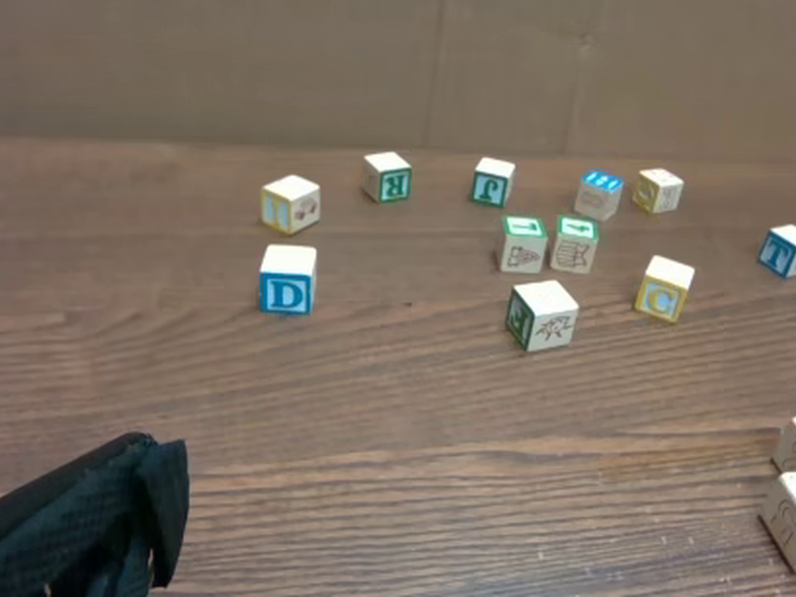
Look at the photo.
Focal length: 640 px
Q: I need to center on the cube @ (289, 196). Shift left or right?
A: Left.
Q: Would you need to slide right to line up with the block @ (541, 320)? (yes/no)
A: Yes.
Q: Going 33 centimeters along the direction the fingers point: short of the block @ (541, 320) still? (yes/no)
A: No.
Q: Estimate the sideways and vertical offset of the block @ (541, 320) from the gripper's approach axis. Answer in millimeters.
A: Go 39 millimeters to the right and 130 millimeters down.
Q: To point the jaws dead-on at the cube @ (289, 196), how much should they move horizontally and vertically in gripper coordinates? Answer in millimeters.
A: To line the gripper up with the cube @ (289, 196) in its own frame, it should move 131 millimeters to the left and 92 millimeters down.
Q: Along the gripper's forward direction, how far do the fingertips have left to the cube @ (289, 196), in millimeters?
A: Close to 347 millimeters.
